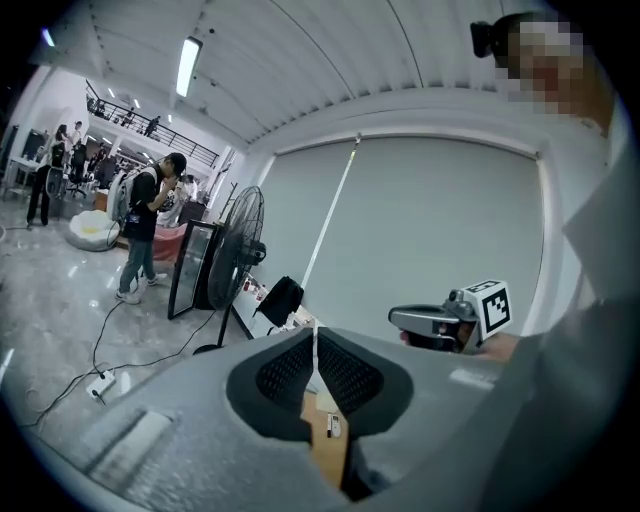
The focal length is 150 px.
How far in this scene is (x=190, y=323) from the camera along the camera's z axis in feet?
4.235

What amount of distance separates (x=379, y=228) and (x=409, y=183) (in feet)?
1.597

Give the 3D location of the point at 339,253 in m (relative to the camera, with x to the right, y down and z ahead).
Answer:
(0.200, -0.010, 1.393)

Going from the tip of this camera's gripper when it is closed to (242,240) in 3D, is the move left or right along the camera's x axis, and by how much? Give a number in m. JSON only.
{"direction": "left", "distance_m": 0.469}

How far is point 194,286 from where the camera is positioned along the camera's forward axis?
4.826 feet

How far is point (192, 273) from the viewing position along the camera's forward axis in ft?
4.516

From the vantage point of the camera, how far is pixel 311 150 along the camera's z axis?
79.08 inches

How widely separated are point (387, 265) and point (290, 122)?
2649 mm

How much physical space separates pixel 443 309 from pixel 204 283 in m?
2.086

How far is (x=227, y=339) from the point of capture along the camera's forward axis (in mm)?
1378

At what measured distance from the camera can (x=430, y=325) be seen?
16.9 cm

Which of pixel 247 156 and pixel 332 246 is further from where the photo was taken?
pixel 247 156

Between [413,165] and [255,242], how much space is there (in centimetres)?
147.0

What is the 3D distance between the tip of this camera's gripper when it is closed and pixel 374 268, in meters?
1.155

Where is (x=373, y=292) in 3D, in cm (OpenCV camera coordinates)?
(43.9, 30.1, 113.7)

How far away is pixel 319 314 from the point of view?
1.381 m

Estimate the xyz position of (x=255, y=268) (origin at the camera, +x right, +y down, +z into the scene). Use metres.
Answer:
(-0.927, 0.207, 2.146)

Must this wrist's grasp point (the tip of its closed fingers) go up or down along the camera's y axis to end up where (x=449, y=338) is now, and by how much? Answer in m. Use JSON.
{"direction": "down", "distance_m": 0.065}

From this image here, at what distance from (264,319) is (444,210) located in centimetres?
189.2

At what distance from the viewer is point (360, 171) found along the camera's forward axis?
143.5 cm

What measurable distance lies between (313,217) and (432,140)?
146.9 centimetres

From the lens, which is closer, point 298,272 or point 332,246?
point 332,246

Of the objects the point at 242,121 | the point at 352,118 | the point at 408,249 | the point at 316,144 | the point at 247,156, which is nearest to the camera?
the point at 408,249

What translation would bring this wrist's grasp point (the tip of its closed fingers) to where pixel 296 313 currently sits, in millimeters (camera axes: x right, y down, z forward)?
(-227, 549, 1366)

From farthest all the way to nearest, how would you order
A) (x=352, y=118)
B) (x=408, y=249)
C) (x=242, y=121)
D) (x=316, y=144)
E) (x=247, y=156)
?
(x=247, y=156) > (x=242, y=121) > (x=316, y=144) > (x=352, y=118) > (x=408, y=249)

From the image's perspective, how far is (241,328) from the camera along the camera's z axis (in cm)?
167.0

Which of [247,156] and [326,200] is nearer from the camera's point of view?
[326,200]
